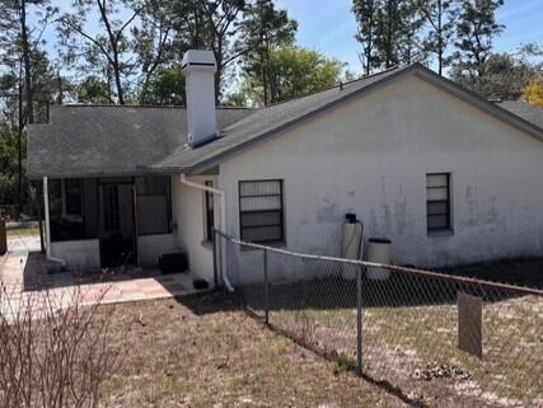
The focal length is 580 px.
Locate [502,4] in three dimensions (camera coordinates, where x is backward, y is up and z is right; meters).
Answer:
(-43.95, 15.66, 18.14)

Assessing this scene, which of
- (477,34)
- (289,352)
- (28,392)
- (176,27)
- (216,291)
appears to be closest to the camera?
(28,392)

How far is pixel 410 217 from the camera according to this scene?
12488mm

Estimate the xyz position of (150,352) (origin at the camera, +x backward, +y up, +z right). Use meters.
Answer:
(-7.58, -1.89, -1.53)

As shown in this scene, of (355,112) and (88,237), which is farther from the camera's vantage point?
(88,237)

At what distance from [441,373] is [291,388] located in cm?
165

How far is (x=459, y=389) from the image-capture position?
5.83 metres

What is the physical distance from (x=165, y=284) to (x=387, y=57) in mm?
33658

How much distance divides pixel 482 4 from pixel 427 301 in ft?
130

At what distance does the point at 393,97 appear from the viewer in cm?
1224

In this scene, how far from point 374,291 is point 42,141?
9122 mm

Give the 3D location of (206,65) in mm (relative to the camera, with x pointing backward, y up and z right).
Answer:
(-14646, 3508, -1631)

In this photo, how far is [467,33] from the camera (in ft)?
143

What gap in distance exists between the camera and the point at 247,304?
32.8 ft

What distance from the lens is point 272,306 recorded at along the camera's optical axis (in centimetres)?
964

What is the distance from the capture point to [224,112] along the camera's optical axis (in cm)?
1875

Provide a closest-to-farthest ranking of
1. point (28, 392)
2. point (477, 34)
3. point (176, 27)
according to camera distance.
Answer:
point (28, 392), point (176, 27), point (477, 34)

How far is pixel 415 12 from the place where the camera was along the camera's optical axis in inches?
1636

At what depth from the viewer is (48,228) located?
45.7 feet

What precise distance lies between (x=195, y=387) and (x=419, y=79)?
339 inches

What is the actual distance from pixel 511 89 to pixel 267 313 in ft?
130

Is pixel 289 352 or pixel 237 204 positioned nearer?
pixel 289 352

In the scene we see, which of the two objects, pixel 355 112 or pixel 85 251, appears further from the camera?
pixel 85 251
